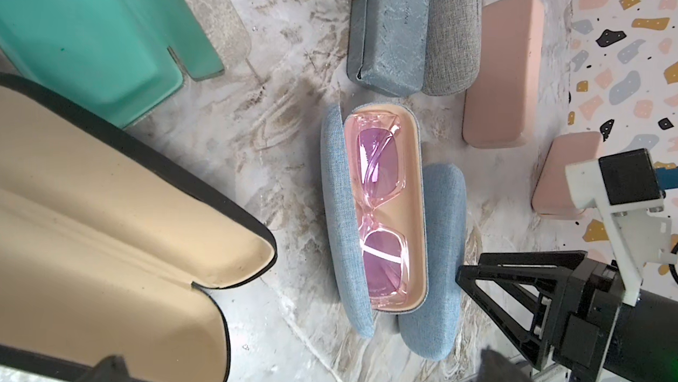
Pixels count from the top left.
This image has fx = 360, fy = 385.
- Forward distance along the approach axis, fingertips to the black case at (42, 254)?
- 7 cm
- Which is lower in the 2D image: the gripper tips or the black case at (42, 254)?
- the gripper tips
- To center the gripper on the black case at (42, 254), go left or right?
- left
